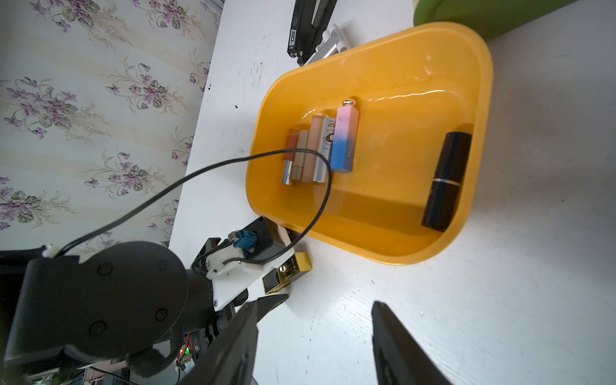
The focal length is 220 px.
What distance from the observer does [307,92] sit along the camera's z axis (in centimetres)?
27.2

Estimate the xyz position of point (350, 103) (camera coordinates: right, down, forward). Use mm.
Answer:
(46, -93, 246)

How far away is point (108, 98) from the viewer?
0.548m

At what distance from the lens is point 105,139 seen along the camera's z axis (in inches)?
22.00

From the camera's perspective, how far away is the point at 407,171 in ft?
0.690

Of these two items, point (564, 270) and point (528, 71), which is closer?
point (564, 270)

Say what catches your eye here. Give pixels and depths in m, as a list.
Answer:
- storage box (480, 66): 0.137 m

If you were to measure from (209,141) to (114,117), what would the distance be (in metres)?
0.262

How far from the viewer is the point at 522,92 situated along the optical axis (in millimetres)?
165

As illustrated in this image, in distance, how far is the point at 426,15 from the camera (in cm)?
16.1

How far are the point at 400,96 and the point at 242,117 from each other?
0.333 metres

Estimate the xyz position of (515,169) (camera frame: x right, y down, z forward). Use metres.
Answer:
(0.153, -0.015, 0.161)

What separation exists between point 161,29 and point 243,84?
355 mm

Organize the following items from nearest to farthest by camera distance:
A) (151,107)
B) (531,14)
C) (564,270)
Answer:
(564,270), (531,14), (151,107)

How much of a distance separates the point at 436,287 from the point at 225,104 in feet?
1.733

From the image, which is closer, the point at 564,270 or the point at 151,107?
the point at 564,270

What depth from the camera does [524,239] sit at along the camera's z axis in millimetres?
153

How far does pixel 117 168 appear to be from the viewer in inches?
23.06
